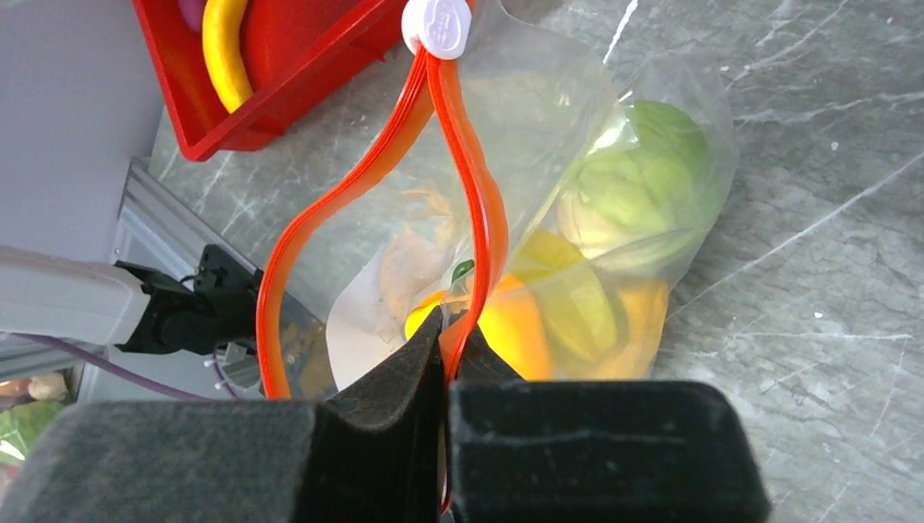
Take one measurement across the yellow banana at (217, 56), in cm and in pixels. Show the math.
True size ≈ 3.7 cm
Endpoints: (203, 57), (240, 55)
Apparent size = √((240 − 203)² + (57 − 55)²) = 37 px
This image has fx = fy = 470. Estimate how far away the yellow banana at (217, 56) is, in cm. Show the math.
Distance from the camera = focal length × true size / apparent size = 470 × 3.7 / 37 = 47.0 cm
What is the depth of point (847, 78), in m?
0.288
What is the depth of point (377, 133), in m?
0.451
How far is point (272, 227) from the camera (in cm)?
52.5
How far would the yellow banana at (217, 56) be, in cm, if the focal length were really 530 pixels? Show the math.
Distance from the camera = focal length × true size / apparent size = 530 × 3.7 / 37 = 53.0 cm
